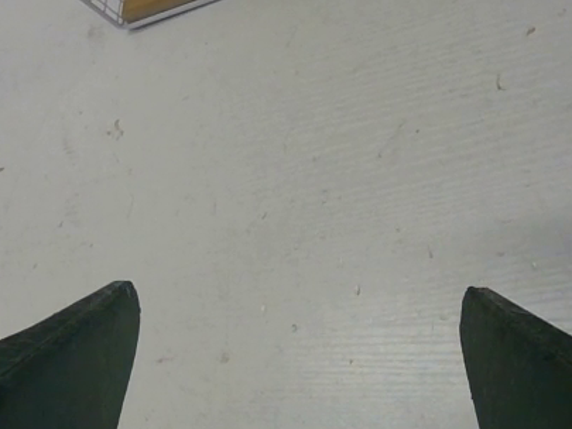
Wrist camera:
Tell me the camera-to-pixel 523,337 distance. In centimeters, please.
10.6 cm
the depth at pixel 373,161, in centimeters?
30.7 cm
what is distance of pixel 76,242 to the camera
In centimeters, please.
40.9 cm
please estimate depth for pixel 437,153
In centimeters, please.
28.9 cm
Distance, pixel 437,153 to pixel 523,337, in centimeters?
19.2 cm
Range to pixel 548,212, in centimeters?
25.4 cm
